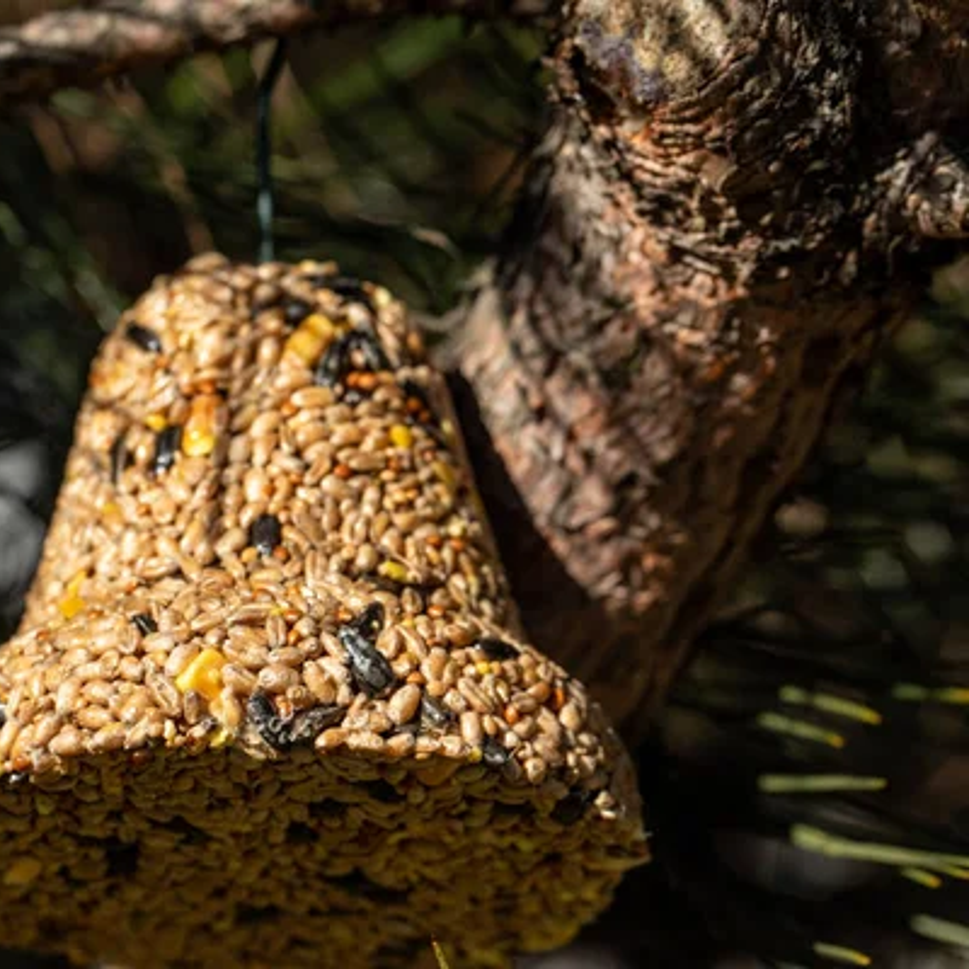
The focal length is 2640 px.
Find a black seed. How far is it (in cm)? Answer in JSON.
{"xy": [367, 650], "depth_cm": 36.3}
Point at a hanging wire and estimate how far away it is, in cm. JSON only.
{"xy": [267, 151], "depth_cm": 43.4}
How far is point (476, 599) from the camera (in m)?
0.388
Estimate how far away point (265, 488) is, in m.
0.387
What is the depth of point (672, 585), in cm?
41.9
